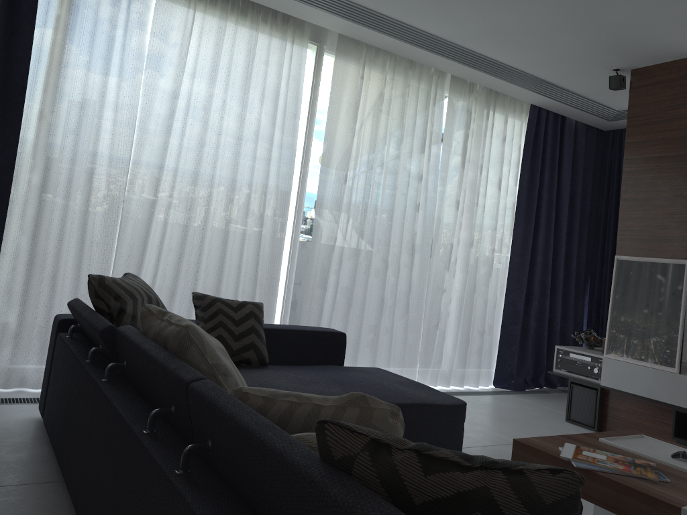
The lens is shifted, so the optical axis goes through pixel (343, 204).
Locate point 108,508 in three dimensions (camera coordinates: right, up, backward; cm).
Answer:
(-62, -81, -157)

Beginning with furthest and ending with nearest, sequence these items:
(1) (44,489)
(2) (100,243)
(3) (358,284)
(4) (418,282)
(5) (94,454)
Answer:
(4) (418,282) → (3) (358,284) → (2) (100,243) → (1) (44,489) → (5) (94,454)

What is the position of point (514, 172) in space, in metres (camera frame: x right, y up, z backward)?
(1.53, 0.29, -5.32)

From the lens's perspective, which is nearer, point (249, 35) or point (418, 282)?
point (249, 35)

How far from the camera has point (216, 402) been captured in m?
1.27

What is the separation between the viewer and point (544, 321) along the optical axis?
5.43 metres

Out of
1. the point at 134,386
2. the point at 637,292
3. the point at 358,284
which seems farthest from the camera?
the point at 358,284

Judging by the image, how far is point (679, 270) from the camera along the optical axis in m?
3.75

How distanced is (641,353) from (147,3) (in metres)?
3.84

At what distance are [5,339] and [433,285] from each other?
9.98ft

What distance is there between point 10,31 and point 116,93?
0.62 m

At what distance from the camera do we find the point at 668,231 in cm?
386

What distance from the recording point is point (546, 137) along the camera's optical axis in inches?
218

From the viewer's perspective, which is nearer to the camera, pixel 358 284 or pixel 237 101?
pixel 237 101

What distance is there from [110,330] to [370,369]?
1848 millimetres

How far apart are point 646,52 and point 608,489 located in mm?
3025

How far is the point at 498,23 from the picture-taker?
377cm

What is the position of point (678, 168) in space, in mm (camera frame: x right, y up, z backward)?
(2187, 235, -3867)

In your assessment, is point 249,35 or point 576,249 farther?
point 576,249

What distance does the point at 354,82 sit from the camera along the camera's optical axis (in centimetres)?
439

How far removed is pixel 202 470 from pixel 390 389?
1837 mm

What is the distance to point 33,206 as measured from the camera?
3.30 m

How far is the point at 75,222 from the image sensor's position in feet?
11.3
